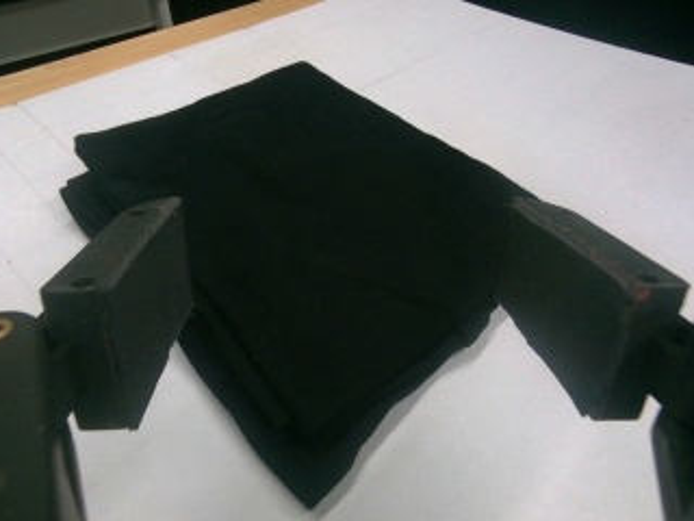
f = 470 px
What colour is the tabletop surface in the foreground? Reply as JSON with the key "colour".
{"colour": "white"}
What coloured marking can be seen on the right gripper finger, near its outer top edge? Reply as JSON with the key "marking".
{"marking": "a small reddish smudge"}
distance camera the cloth located at [317, 248]
I need it in millimeters. Number only.
193
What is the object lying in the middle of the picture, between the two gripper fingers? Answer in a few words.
A folded piece of fabric
